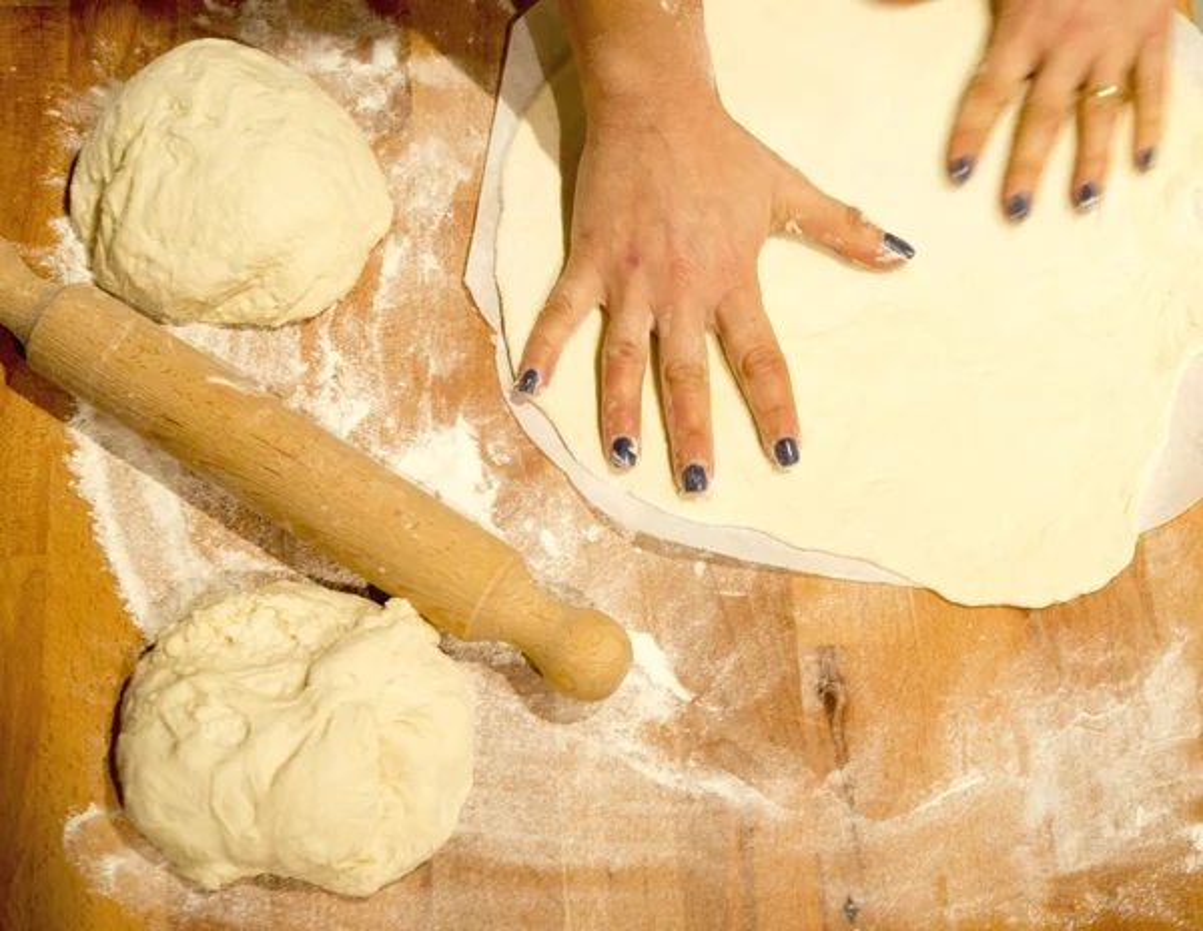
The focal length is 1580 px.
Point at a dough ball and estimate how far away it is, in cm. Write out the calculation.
Location: (297, 739)
Edge pixels: (117, 743), (470, 735)
Size in pixels = √((470 - 117)² + (743 - 735)²) = 353 px
Physical size ≈ 15.5 cm
Depth = focal length · physical size / size in pixels = 1580 · 15.5 / 353 = 69.4 cm
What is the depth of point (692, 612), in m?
0.780
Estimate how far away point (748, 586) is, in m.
0.785
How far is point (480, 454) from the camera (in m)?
0.790
